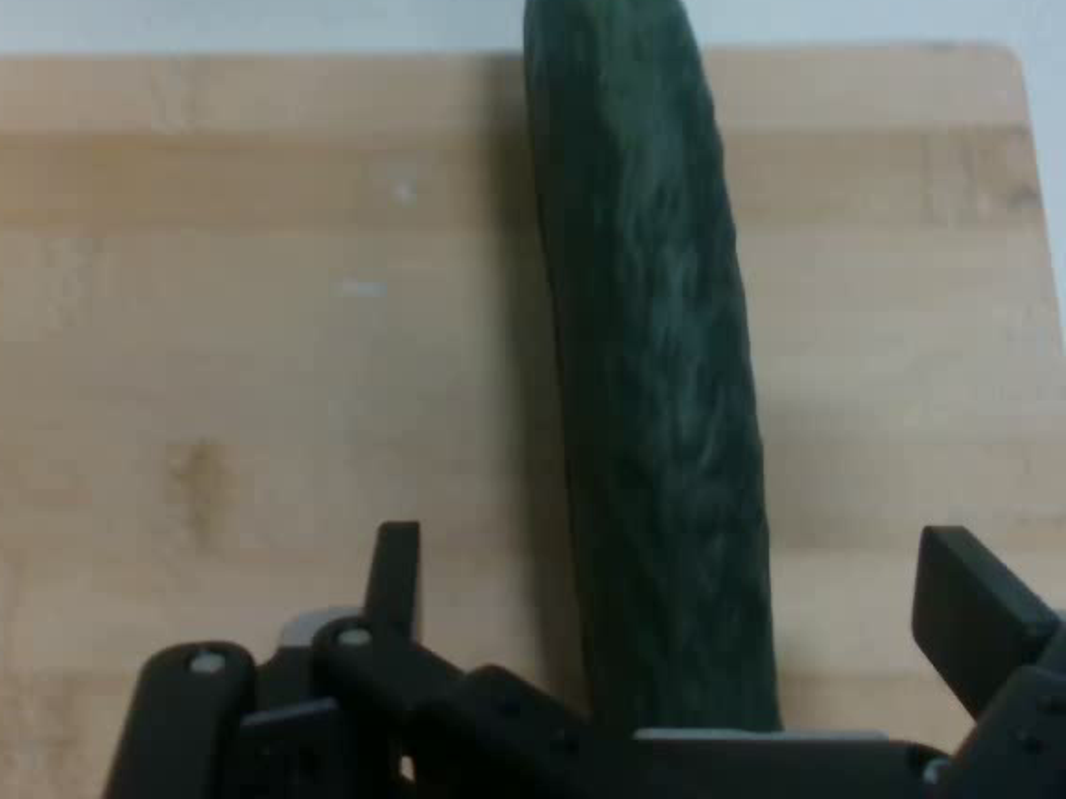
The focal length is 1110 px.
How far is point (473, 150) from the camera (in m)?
0.25
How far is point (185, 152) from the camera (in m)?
0.26
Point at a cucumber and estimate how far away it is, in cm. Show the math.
Pixel: (633, 203)
Opposite edges: (557, 332), (743, 313)
Size in the image = √((743 - 557)² + (332 - 313)²) = 187 px
Real size ≈ 3.4 cm
Depth = focal length · real size / size in the image = 1110 · 3.4 / 187 = 20.2 cm
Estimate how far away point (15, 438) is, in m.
0.24
